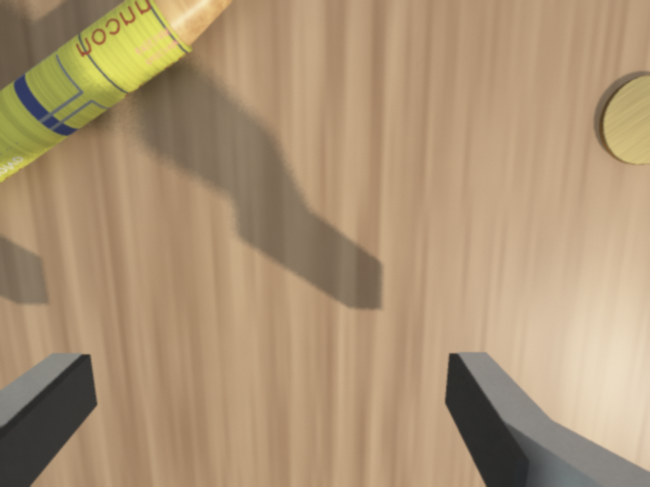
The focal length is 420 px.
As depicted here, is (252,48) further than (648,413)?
No

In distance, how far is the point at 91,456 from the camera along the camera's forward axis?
13.3 cm

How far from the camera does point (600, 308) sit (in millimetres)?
123

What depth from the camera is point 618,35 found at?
0.351 ft

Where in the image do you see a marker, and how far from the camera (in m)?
(95, 73), 0.094 m

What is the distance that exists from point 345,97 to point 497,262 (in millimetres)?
63

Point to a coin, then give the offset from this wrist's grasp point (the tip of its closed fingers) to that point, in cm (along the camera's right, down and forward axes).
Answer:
[628, 122], offset (9.3, -6.4, 1.0)

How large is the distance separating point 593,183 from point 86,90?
13.2 centimetres

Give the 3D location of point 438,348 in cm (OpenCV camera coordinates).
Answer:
(3.4, 3.2, 12.5)

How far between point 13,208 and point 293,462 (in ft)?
0.368

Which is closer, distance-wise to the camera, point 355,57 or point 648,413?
point 355,57

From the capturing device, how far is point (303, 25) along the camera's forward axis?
0.348 ft

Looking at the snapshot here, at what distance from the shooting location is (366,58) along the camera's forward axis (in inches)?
4.25

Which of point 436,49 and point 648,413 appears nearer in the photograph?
point 436,49

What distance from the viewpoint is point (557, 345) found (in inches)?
4.94

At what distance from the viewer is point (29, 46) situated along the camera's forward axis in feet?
0.351

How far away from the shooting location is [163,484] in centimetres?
13.5

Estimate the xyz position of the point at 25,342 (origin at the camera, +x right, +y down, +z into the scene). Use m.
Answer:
(-0.089, 0.030, 0.124)

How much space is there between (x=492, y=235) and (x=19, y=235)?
0.134m
